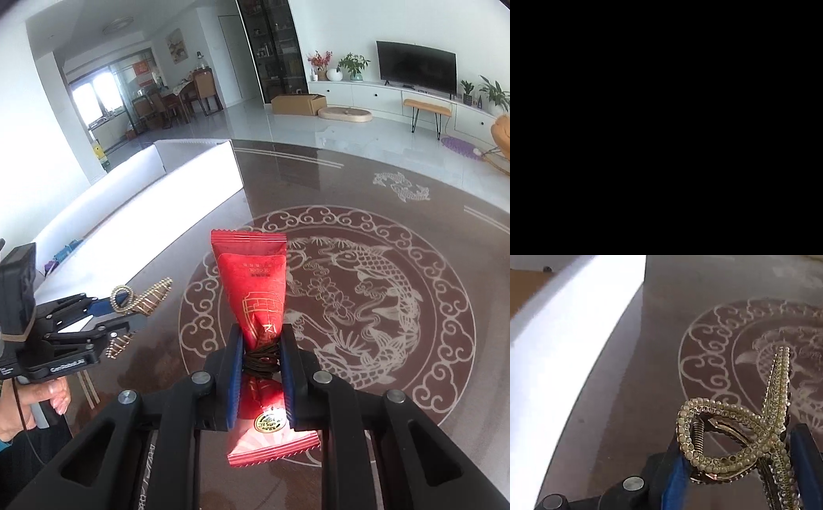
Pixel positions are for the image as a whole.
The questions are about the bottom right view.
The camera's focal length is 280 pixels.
**At what distance from the camera does the white box at pixel (534,336) appear, in millimetres?**
The photo places the white box at pixel (534,336) at a depth of 142 mm.

**Could you tell me how far apart the spot at (586,379) and the white box at pixel (534,336) really are, in millimetres?**
Between the spot at (586,379) and the white box at pixel (534,336), the distance is 95 mm.

**The spot at (762,303) — depth, in millimetres?**
The range from the camera to the spot at (762,303) is 340 mm.

**Give me the range from the camera to the spot at (586,379). Answer in millimetres.**
Relative to the camera, the spot at (586,379) sits at a depth of 235 mm.

**Which of these two is further from the camera: the spot at (747,421), the spot at (591,255)?**
Between the spot at (747,421) and the spot at (591,255), the greater distance from the camera belongs to the spot at (591,255).

**Is distance camera to the spot at (575,348) smaller than 90 mm?**
no

**camera to the spot at (520,453) distance pls
Answer in millimetres.**
In camera coordinates, the spot at (520,453) has a depth of 144 mm.

**Could you estimate how far the spot at (702,260) is from the camera, in millimetres?**
The camera's distance to the spot at (702,260) comes out to 428 mm.

